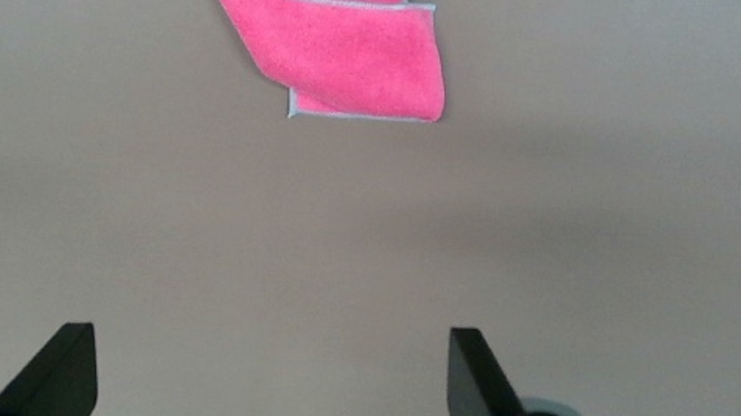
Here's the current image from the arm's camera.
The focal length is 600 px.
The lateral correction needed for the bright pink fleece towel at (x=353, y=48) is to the right.
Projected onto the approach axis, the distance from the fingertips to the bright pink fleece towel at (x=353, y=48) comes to 36 cm.
